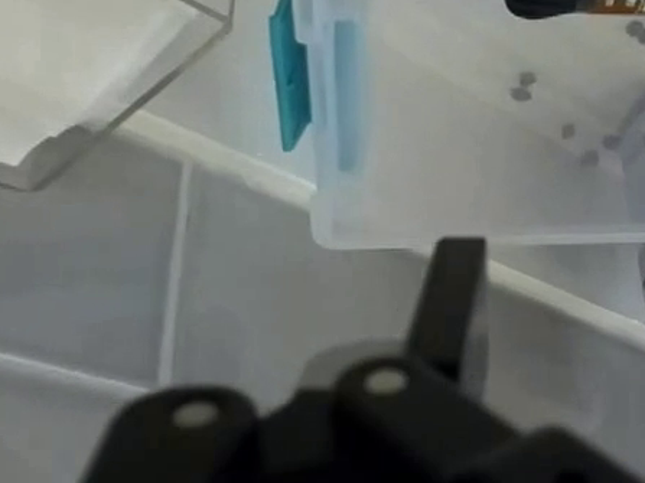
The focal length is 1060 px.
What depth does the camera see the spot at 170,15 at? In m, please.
0.316 metres
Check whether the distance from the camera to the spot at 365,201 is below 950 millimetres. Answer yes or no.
Yes
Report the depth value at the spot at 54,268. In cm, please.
40.3 centimetres
